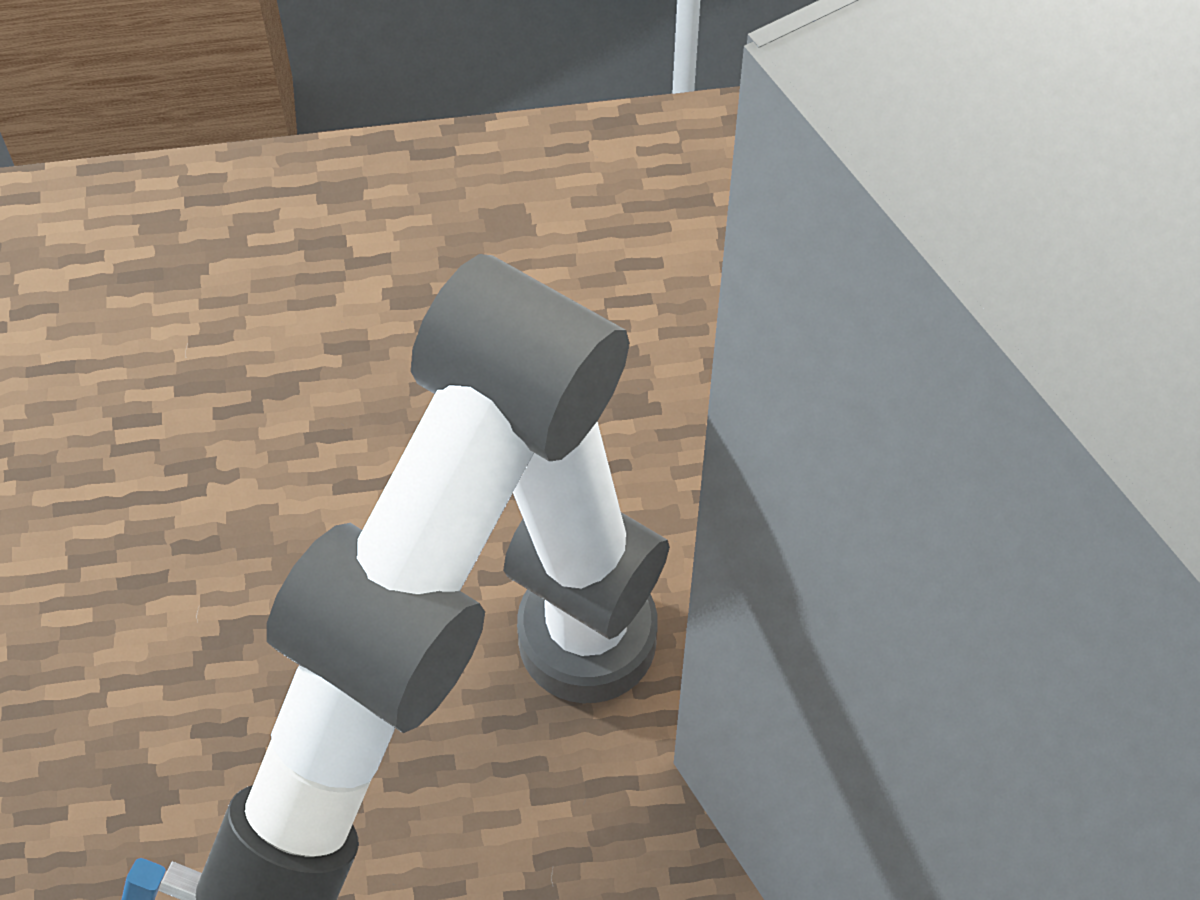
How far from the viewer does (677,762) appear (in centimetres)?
114.6

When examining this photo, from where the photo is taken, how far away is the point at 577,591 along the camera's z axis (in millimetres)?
1066

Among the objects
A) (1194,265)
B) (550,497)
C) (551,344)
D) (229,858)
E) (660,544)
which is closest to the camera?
(1194,265)

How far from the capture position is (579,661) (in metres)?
1.152

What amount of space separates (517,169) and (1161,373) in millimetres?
881

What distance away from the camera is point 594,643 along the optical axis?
3.738 ft

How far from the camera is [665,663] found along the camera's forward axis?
118.9cm

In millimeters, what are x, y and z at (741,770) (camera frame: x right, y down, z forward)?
(75, 171, 1024)

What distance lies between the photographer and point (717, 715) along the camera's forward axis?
101.5cm

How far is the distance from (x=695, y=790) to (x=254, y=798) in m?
0.347

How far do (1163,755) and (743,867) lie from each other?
571mm

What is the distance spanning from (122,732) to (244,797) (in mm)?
304

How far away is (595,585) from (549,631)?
110 mm

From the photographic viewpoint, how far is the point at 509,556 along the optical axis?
3.544 feet

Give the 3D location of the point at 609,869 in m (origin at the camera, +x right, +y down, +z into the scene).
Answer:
(0.006, 0.245, 1.124)

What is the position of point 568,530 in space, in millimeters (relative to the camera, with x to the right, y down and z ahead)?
(-16, 41, 975)

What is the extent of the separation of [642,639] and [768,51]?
0.604m

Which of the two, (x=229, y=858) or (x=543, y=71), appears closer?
(x=229, y=858)

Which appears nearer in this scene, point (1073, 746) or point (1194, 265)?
point (1194, 265)

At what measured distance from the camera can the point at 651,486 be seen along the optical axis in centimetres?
125.1

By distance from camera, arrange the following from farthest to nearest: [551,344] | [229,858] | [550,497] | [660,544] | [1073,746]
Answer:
1. [660,544]
2. [550,497]
3. [229,858]
4. [551,344]
5. [1073,746]

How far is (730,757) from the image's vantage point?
1.031 m
